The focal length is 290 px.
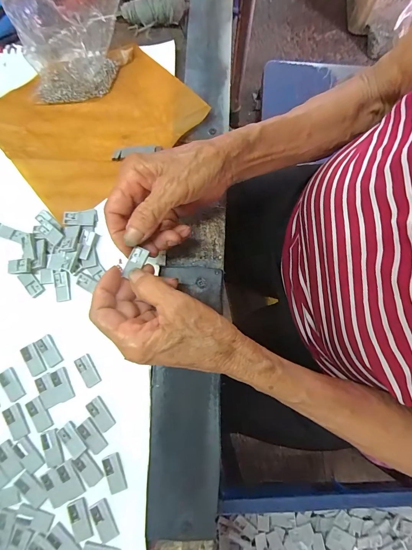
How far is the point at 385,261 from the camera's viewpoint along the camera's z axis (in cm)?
21.6

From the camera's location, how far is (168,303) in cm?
19.6

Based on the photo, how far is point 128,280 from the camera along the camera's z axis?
231 mm

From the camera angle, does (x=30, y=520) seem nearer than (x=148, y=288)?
No

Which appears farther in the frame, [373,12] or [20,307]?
[373,12]

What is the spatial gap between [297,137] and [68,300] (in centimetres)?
26.6

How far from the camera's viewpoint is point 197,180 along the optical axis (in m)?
0.217

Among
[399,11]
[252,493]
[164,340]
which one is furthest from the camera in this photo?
[399,11]

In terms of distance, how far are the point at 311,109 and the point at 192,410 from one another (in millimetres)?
290

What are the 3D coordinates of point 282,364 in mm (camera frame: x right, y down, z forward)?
(57, 66, 216)

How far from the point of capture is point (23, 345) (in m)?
0.262

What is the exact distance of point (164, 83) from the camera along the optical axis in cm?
32.1

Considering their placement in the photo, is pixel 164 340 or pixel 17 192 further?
pixel 17 192

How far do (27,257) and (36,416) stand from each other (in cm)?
14.3

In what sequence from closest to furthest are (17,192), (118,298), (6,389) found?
(118,298), (6,389), (17,192)

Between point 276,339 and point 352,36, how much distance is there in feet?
4.756

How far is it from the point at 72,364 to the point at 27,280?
0.093 meters

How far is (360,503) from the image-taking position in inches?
12.68

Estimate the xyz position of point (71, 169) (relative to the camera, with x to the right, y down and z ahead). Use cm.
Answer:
(-14.1, -11.0, 30.3)

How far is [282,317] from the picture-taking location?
443 millimetres

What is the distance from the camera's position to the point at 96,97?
0.331 meters

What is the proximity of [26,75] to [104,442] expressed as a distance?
0.431 m

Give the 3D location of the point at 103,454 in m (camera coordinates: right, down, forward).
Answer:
(-0.085, 0.149, 0.242)
